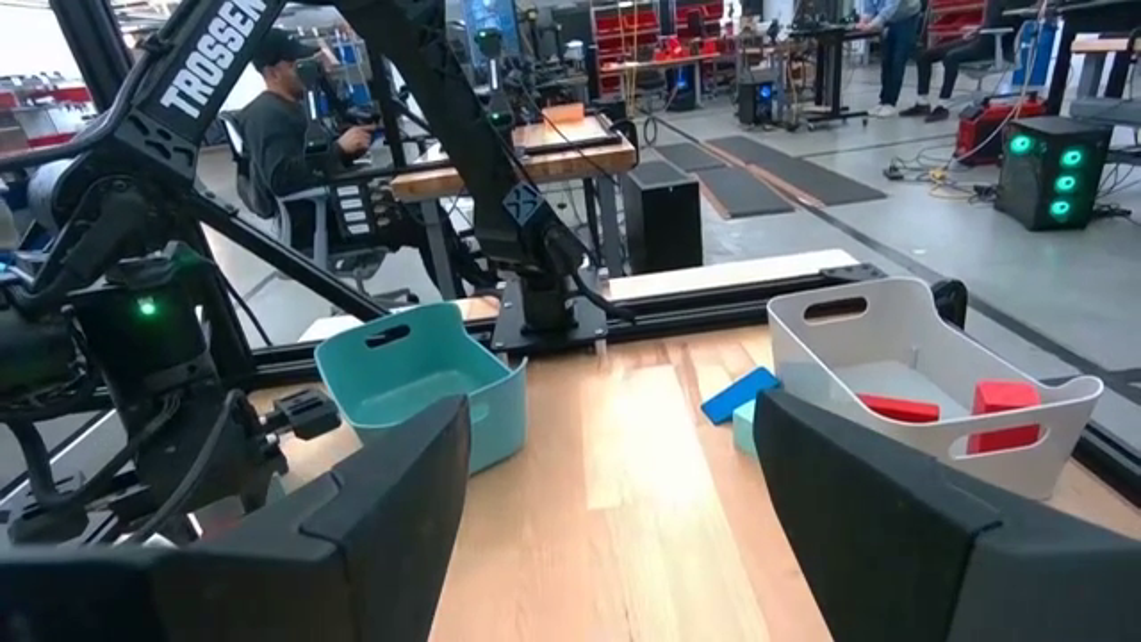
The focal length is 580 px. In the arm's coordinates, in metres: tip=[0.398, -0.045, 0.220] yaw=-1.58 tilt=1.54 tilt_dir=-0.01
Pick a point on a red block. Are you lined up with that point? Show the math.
Red block: pixel (913, 409)
Going straight down, the gripper lands: below the image
Error right in the image ≈ 0.219 m
Error up in the image ≈ 0.271 m
Image right, in the arm's axes = (cos(yaw), sin(yaw)) = (cos(-1.58), sin(-1.58)) = (-0.009, -1.000)
Image up, in the arm's axes = (-sin(yaw), cos(yaw)) = (1.000, -0.009)
Move = error right × image right + error up × image up = 0.219 × (-0.009, -1.000) + 0.271 × (1.000, -0.009) = (0.269, -0.221) m
Target = tip + move = (0.398, -0.045) + (0.269, -0.221) = (0.667, -0.266) m
Distance to move = √(0.269² + (-0.221)²) = 0.348 m
Lined up (within 0.02 m)? 0.348 ≥ 0.02, so no
